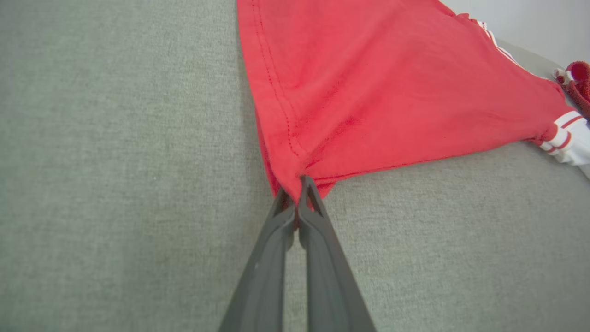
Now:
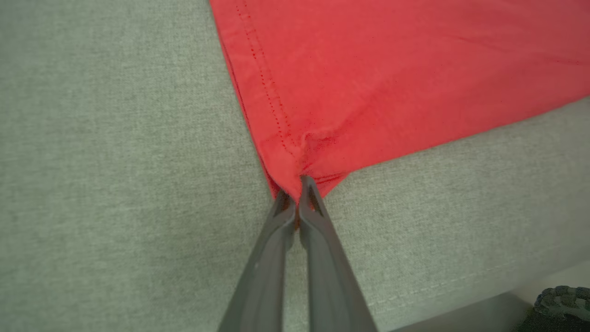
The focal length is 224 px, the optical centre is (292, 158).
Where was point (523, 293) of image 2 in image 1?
out of view
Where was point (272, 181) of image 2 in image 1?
moved
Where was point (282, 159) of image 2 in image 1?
moved
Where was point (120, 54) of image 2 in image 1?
[154, 202]
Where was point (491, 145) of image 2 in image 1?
[484, 307]
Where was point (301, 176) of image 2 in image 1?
moved
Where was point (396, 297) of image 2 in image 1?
out of view
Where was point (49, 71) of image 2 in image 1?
[71, 215]
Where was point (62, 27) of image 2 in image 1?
[90, 156]
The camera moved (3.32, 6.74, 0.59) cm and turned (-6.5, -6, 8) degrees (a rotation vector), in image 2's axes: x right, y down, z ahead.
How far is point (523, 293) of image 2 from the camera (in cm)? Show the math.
Same point in image 1: out of view, so can't triangulate
Depth ~ 10.9 cm
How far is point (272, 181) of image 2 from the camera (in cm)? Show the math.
Same point in image 1: it moved, so can't triangulate
Depth ~ 9.9 cm
